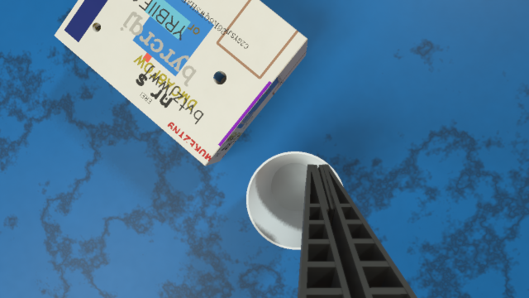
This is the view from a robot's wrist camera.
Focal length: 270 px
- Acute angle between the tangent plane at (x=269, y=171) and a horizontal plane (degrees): 74°
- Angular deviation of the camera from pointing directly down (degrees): 7°
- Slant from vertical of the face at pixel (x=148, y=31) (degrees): 90°
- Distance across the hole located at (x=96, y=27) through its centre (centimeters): 0.5 cm
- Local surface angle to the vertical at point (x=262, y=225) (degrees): 7°
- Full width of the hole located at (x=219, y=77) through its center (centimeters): 0.8 cm
